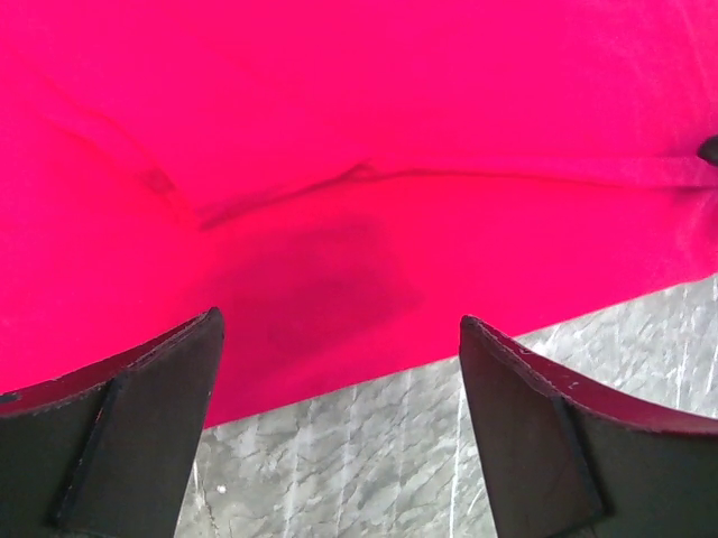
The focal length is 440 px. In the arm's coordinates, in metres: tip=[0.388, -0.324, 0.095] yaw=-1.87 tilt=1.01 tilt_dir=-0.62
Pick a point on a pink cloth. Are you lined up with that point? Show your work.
Pink cloth: pixel (352, 174)
Spot straight below the gripper: (280, 314)
Offset right in the picture ≈ 0.036 m
Offset up in the picture ≈ 0.072 m
Picture right, in the arm's axes = (cos(yaw), sin(yaw)) = (cos(-1.87), sin(-1.87)) = (-0.295, -0.956)
Picture up, in the arm's axes = (-sin(yaw), cos(yaw)) = (0.956, -0.295)
Move = offset right * picture right + offset up * picture up = 0.036 * (-0.295, -0.956) + 0.072 * (0.956, -0.295) = (0.058, -0.056) m
Target = tip + move = (0.388, -0.324) + (0.058, -0.056) = (0.446, -0.380) m
Distance to move = sqrt(0.058^2 + (-0.056)^2) = 0.081 m
Lined up (within 0.02 m)? 0.081 >= 0.02, so no
